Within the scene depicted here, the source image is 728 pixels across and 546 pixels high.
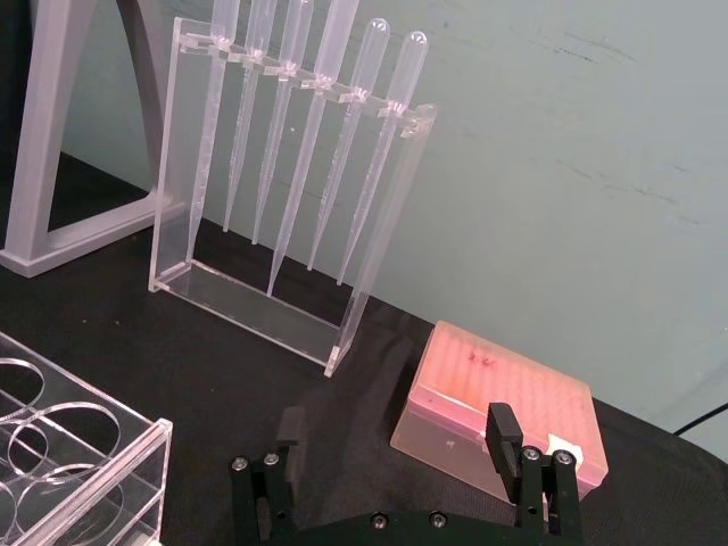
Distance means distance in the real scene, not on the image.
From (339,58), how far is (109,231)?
0.763 feet

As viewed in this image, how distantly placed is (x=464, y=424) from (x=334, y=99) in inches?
7.75

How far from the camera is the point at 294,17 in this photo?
0.24 meters

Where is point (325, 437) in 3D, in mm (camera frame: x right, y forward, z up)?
(-22, 268, -98)

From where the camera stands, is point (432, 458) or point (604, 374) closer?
point (432, 458)

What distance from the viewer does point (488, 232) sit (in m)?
0.66

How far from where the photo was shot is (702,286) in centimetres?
60.0

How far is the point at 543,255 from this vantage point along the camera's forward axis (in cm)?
65.1

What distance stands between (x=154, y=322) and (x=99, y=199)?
0.591 feet

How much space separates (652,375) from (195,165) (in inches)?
27.97

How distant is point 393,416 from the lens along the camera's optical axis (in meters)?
0.30

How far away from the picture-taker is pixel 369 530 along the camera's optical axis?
99mm

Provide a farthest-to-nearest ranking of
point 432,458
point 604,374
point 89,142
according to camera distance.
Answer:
point 89,142 > point 604,374 > point 432,458

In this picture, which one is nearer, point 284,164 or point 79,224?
point 79,224

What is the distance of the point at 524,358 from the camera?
1.015ft

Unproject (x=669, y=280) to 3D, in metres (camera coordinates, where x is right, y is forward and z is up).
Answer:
(0.420, 0.609, -0.009)

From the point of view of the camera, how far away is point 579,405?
11.18 inches

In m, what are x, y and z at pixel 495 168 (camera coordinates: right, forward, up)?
(0.183, 0.618, 0.145)

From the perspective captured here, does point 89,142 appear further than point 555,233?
Yes

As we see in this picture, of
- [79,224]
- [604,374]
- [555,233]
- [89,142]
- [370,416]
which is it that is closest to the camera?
[370,416]

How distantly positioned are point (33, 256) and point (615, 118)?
2.012 feet

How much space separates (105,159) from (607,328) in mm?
932

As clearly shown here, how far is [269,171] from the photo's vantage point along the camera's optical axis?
30.4cm
